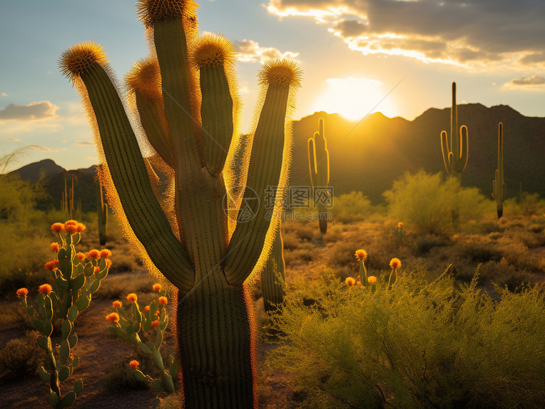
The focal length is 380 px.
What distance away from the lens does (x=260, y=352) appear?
19.5 ft

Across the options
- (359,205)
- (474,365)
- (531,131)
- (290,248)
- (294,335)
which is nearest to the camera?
(474,365)

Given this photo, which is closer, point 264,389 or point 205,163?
point 205,163

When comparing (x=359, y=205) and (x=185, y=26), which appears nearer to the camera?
(x=185, y=26)

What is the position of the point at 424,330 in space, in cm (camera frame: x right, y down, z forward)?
(131, 109, 323)

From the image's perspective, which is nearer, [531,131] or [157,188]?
[157,188]

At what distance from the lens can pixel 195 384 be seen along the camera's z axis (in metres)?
3.23

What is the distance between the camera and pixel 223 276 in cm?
333

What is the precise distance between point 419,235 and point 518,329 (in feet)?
43.1

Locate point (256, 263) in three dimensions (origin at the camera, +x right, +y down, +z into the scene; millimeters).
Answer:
(-147, 537, 3450)

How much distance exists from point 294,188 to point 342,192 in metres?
21.5

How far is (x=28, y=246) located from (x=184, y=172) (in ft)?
33.9

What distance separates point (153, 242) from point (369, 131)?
222 feet

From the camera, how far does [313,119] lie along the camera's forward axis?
69578mm

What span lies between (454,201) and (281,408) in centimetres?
1489

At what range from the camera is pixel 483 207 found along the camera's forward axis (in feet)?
72.0

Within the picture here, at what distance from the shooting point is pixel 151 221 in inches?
132

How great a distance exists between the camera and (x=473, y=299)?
379 cm

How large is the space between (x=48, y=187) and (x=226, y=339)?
6591 centimetres

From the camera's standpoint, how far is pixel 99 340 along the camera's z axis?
23.5 feet

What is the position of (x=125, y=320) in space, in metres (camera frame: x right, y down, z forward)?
(-1.97, 1.56, 5.06)

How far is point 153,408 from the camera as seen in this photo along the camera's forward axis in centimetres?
416

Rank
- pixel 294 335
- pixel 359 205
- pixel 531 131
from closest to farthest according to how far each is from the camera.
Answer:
pixel 294 335, pixel 359 205, pixel 531 131
